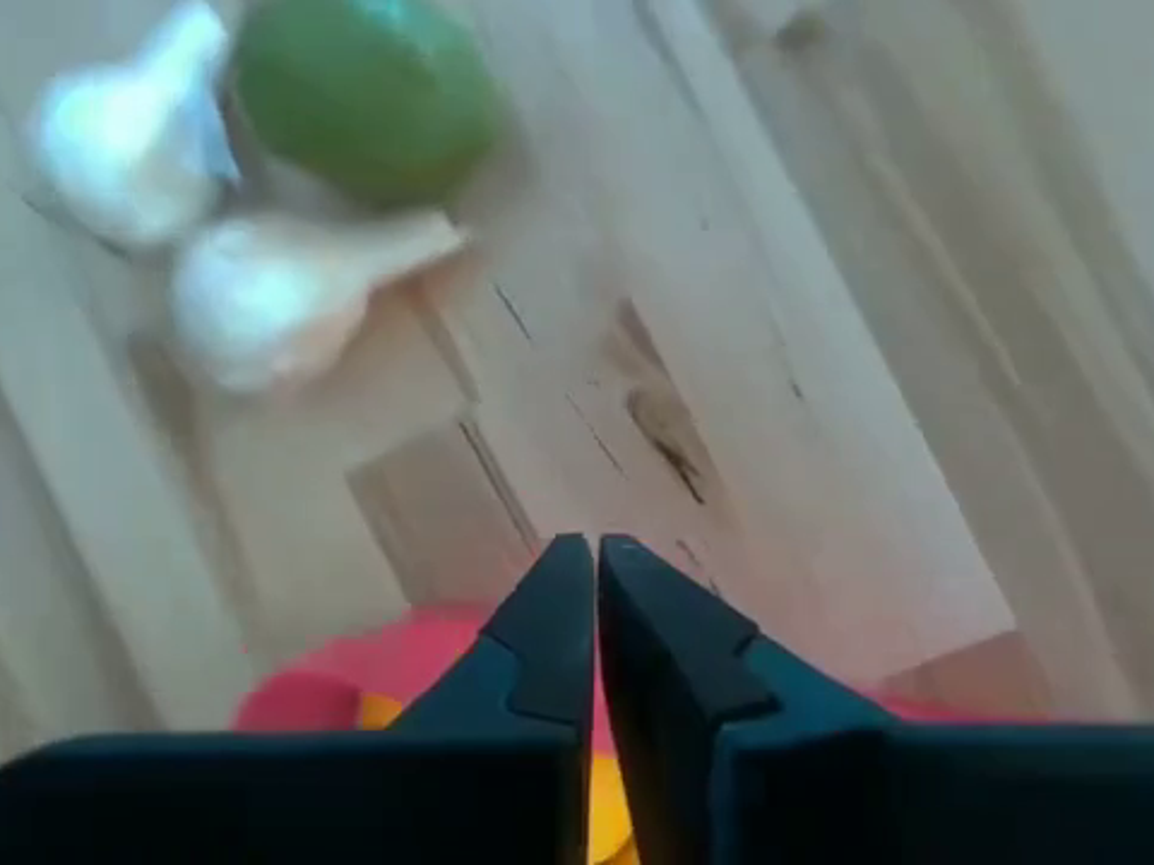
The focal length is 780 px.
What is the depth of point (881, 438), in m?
0.18
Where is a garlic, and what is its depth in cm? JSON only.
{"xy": [280, 275], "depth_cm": 17.2}
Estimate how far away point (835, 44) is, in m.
0.17
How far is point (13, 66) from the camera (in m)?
0.22
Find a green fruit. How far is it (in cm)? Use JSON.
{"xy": [364, 87], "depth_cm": 15.9}
